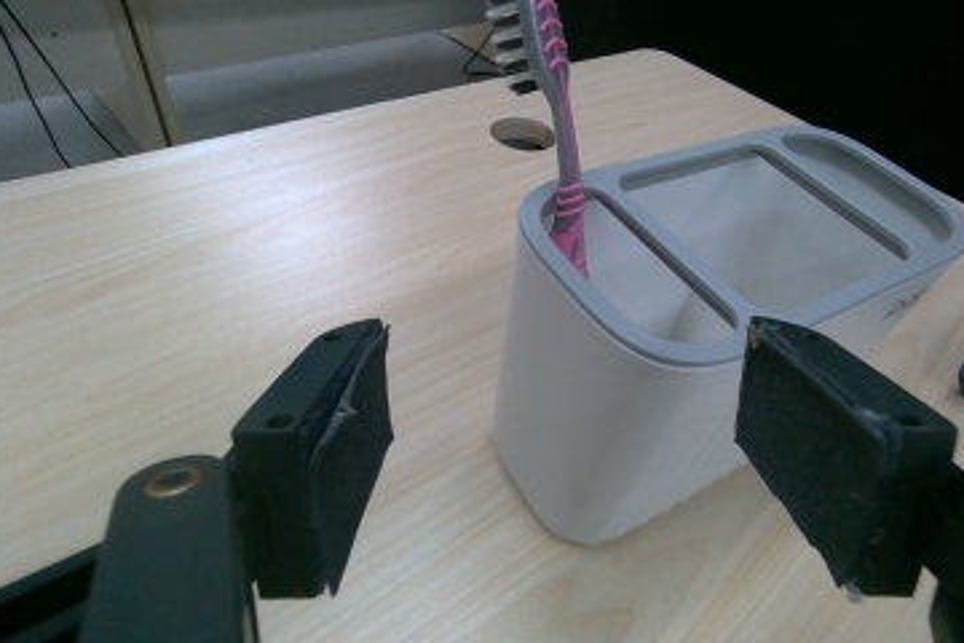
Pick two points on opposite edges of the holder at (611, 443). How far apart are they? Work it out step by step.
True size ≈ 17.8 cm
Edge pixels: (499, 448), (852, 139)
Size in pixels = √((852 - 499)² + (448 - 139)²) = 469 px
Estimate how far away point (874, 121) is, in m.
0.90
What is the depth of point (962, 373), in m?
0.28
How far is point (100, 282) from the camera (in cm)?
27.2
